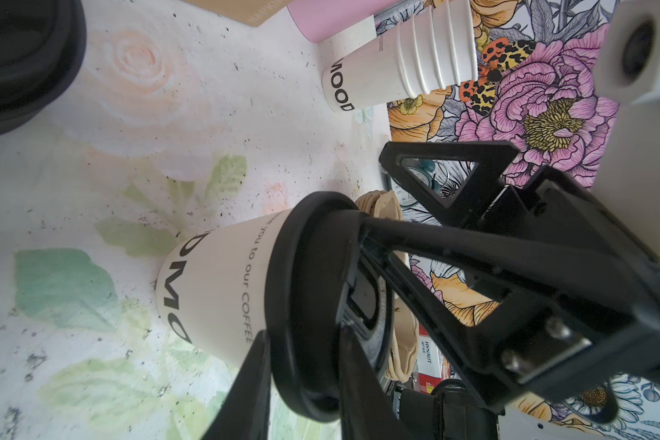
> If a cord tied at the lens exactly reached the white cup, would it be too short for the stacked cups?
yes
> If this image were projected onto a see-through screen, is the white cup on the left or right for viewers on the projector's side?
left
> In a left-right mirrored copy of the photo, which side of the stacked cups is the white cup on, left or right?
right
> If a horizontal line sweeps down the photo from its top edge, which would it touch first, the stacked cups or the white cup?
the stacked cups
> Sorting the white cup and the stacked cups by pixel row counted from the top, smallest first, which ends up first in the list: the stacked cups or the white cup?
the stacked cups
